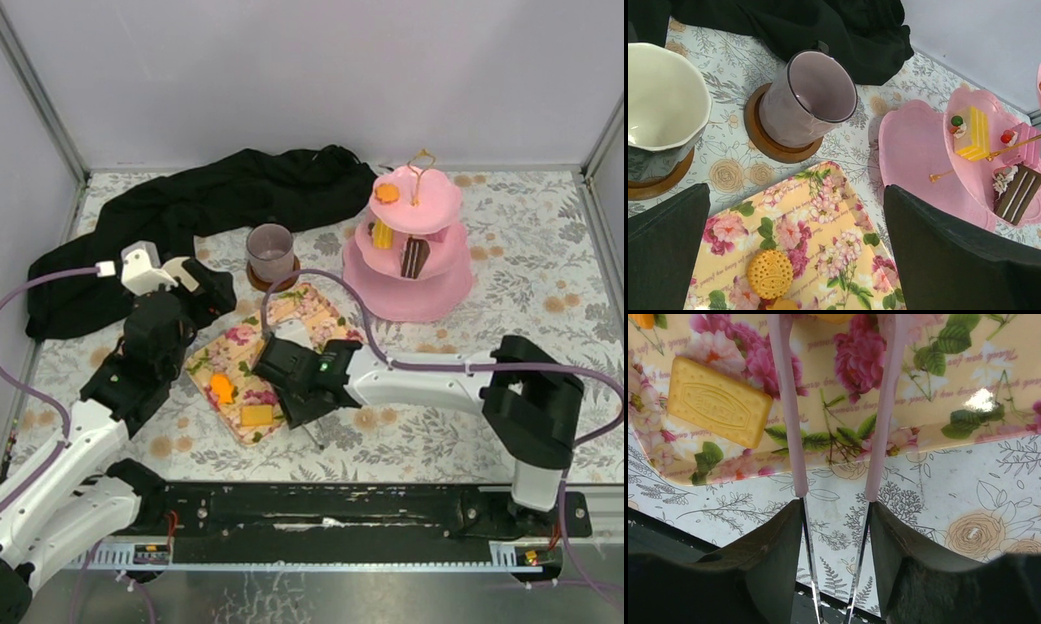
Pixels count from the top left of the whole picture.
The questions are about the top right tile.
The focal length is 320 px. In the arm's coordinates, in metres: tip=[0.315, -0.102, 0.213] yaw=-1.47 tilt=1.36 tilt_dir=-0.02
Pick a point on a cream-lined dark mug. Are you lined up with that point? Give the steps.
Cream-lined dark mug: at (643, 109)
Spot straight below the gripper: (696, 250)
Gap right in the image ≈ -0.072 m
Gap up in the image ≈ 0.114 m
Image right, in the arm's axes = (cos(yaw), sin(yaw)) = (cos(-1.47), sin(-1.47)) = (0.101, -0.995)
Image up, in the arm's axes = (-sin(yaw), cos(yaw)) = (0.995, 0.101)
Move = gap right × image right + gap up × image up = -0.072 × (0.101, -0.995) + 0.114 × (0.995, 0.101) = (0.106, 0.083) m
Goal = tip + move = (0.315, -0.102) + (0.106, 0.083) = (0.421, -0.019) m
Length of the move = √(0.106² + 0.083²) = 0.135 m
Lined up (within 0.02 m)? 0.135 ≥ 0.02, so no
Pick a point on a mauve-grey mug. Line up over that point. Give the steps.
Mauve-grey mug: at (812, 98)
Spot straight below the gripper: (696, 250)
Gap right in the image ≈ 0.111 m
Gap up in the image ≈ 0.189 m
Image right, in the arm's axes = (cos(yaw), sin(yaw)) = (cos(-1.47), sin(-1.47)) = (0.101, -0.995)
Image up, in the arm's axes = (-sin(yaw), cos(yaw)) = (0.995, 0.101)
Move = gap right × image right + gap up × image up = 0.111 × (0.101, -0.995) + 0.189 × (0.995, 0.101) = (0.199, -0.091) m
Goal = tip + move = (0.315, -0.102) + (0.199, -0.091) = (0.514, -0.193) m
Length of the move = √(0.199² + (-0.091)²) = 0.219 m
Lined up before moving (within 0.02 m)? 0.219 ≥ 0.02, so no
